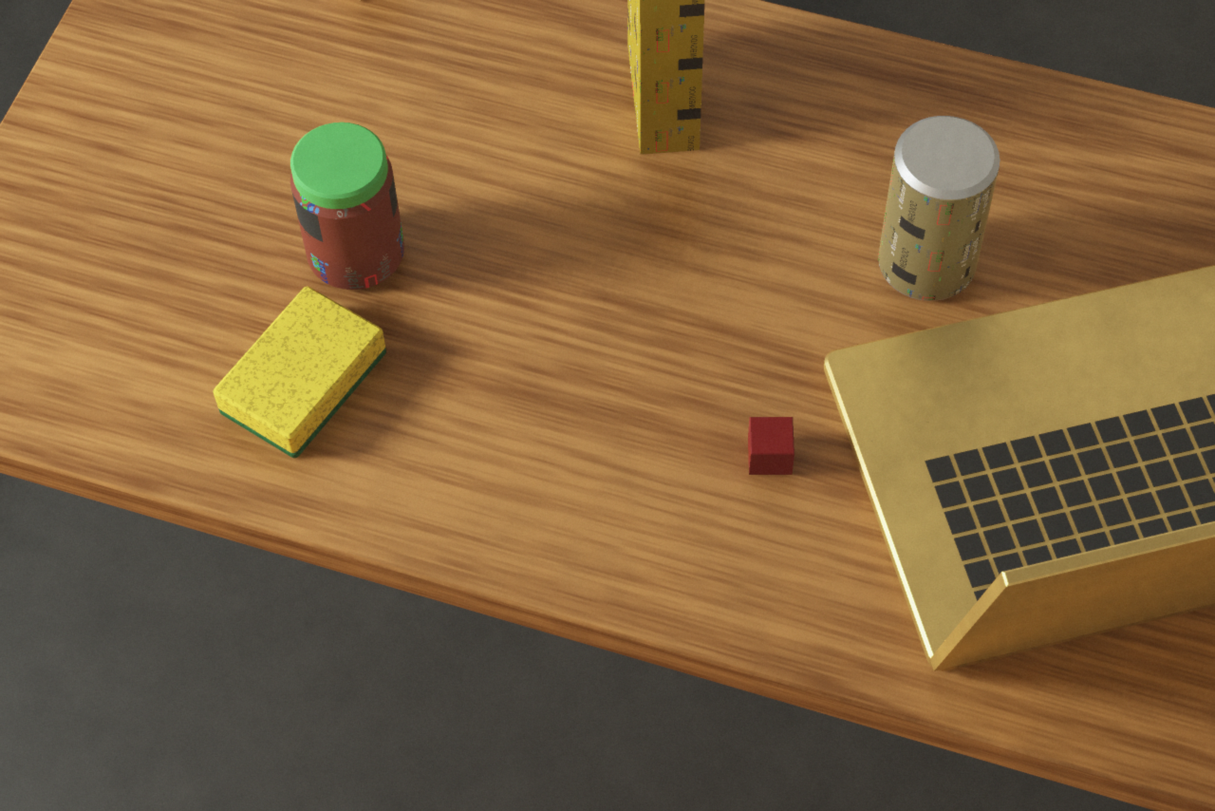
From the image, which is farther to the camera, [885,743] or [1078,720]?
[885,743]

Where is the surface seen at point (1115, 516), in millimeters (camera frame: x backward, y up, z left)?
(-1396, -69, -317)

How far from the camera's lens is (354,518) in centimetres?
141.7

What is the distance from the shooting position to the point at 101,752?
2090mm

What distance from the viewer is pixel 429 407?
145.8 cm

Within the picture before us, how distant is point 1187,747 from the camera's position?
4.364 ft

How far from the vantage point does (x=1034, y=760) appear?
4.377ft

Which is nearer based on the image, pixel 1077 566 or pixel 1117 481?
pixel 1077 566

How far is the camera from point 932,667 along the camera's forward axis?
4.428 ft

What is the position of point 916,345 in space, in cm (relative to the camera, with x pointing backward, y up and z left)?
(-146.3, 3.9, -20.2)

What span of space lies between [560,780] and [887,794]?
30.2 cm

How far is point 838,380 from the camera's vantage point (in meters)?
1.45

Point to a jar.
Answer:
[346,205]

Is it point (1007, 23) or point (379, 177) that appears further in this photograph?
point (1007, 23)

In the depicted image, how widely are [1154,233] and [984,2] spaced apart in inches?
42.43

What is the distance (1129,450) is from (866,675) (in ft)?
0.75

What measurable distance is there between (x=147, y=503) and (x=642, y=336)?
0.34m

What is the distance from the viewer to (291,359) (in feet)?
4.74

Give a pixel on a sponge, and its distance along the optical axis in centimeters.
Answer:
[300, 371], 144.0 centimeters
